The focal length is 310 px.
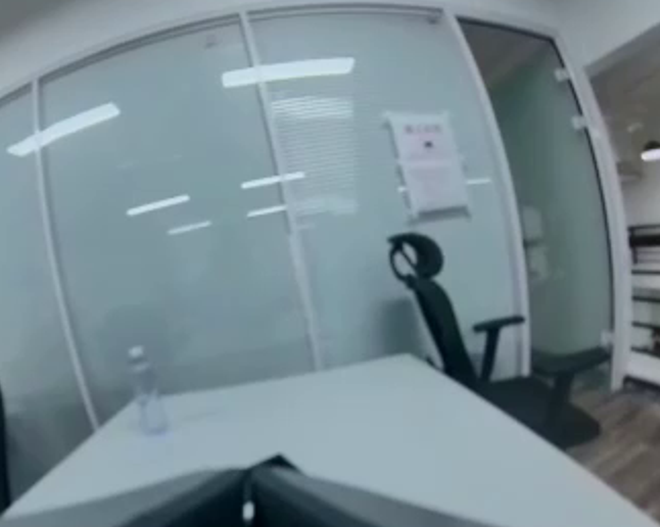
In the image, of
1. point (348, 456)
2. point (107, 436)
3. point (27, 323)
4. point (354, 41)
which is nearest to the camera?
point (348, 456)

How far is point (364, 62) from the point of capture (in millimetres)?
1408

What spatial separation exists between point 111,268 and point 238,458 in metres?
1.038

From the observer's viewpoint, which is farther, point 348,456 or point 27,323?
point 27,323

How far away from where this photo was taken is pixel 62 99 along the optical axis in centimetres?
109.0

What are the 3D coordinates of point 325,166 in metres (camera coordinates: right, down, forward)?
(-0.009, -0.412, 1.328)

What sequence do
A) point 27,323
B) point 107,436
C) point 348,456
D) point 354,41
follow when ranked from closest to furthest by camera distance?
1. point 348,456
2. point 107,436
3. point 27,323
4. point 354,41

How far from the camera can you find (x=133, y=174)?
114.9 centimetres

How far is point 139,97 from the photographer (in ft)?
3.858

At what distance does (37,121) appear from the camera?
3.439ft

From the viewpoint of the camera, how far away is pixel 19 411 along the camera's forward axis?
919 millimetres

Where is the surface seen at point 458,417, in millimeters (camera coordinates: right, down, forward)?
(274, 297, 576)

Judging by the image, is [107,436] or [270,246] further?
[270,246]

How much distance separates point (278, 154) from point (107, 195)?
0.769m

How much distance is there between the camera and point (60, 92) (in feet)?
3.570

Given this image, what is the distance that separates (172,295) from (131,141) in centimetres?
71.9

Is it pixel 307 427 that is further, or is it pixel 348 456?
pixel 307 427

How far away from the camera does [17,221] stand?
39.45 inches

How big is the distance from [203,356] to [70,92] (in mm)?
1458

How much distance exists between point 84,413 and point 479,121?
2393 millimetres

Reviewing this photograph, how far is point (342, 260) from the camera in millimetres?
1317

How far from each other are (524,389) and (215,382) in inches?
51.17

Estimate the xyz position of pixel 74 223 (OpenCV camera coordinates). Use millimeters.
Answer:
(-1106, -227, 1073)
